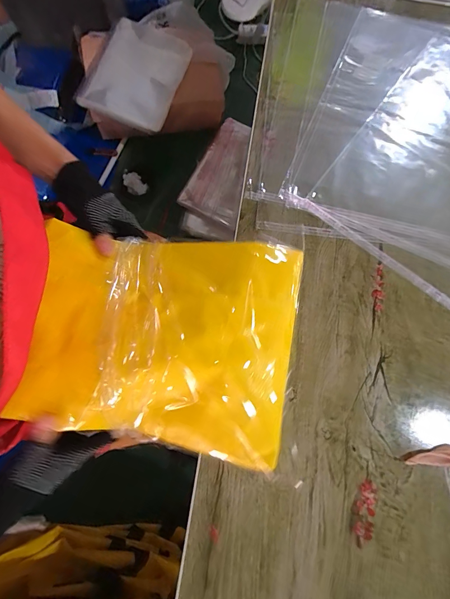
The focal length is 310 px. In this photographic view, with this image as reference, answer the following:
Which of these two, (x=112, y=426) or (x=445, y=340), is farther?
(x=445, y=340)

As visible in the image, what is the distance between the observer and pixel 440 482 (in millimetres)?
404

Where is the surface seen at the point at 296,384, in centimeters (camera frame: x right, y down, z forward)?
(9.7, 11.5, 42.5)

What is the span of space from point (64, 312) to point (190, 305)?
0.441 ft

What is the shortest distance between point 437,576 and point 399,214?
1.581 feet

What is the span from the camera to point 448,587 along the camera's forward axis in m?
0.382

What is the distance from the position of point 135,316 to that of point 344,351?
0.943 ft

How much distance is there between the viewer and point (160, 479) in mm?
789

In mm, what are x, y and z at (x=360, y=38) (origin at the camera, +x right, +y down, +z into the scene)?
(249, -479, 576)

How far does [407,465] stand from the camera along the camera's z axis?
1.342 ft

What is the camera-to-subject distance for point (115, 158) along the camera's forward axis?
1025mm

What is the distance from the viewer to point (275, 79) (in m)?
0.549

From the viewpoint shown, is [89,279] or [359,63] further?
[359,63]

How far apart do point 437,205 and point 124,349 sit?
509 millimetres

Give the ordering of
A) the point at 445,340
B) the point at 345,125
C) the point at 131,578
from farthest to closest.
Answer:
1. the point at 131,578
2. the point at 345,125
3. the point at 445,340

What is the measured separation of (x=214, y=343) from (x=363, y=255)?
289mm

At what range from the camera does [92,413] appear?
0.319m

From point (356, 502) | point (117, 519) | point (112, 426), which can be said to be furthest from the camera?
point (117, 519)

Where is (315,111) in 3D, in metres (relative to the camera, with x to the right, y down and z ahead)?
(0.153, -0.317, 0.530)

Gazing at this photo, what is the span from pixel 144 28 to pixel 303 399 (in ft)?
3.676

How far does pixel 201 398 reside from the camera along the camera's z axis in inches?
12.28

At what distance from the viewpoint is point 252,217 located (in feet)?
1.575

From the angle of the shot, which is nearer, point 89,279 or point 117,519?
point 89,279
